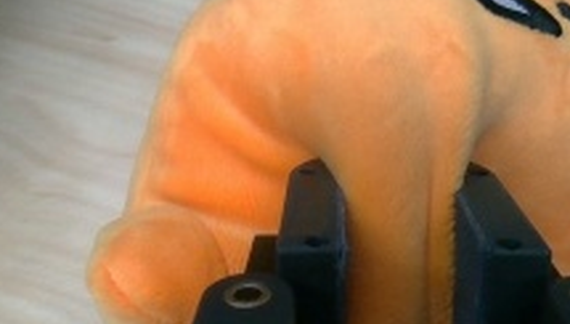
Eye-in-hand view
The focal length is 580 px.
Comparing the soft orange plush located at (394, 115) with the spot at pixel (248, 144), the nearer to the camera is the soft orange plush located at (394, 115).
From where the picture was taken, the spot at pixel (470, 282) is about 3 in away.
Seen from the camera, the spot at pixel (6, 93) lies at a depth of 13 in.
